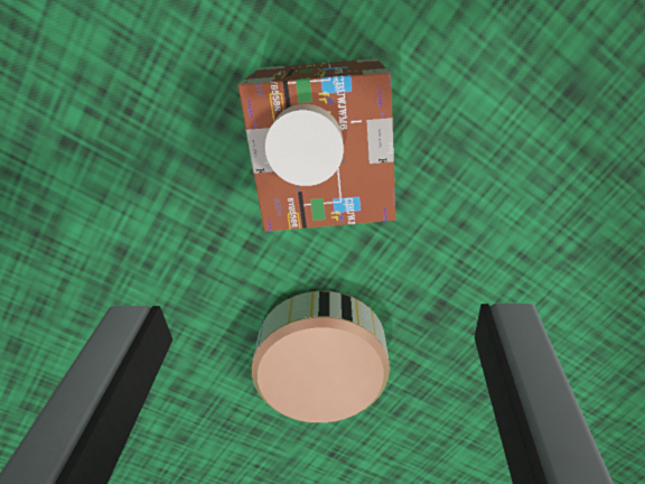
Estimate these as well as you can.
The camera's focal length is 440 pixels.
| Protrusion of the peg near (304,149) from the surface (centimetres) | 1.3 cm |
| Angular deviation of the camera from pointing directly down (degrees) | 28 deg |
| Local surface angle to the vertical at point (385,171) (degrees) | 90 deg |
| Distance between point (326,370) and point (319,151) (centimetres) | 15.2 cm |
